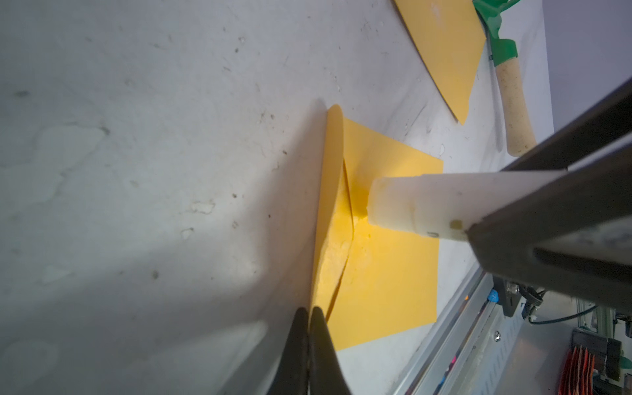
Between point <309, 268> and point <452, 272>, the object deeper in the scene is point <452, 272>.
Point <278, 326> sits 9.6 cm from the camera.
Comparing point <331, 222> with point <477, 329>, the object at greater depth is point <477, 329>.
